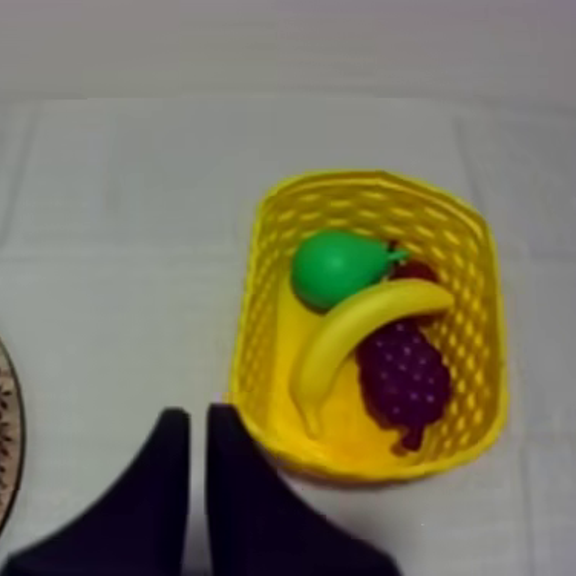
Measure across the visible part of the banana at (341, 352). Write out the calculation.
True size ≈ 12.8 cm
Opposite edges: (292, 396), (422, 281)
Size in pixels = sqrt((422 - 292)^2 + (396 - 281)^2) = 174 px
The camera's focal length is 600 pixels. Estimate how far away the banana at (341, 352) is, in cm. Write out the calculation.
Distance from the camera = focal length * true size / size in pixels = 600 * 12.8 / 174 = 44.1 cm
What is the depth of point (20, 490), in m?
0.427
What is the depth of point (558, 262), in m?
0.507
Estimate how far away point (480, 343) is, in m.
0.402
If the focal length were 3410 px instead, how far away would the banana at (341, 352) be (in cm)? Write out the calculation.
Distance from the camera = focal length * true size / size in pixels = 3410 * 12.8 / 174 = 250.9 cm
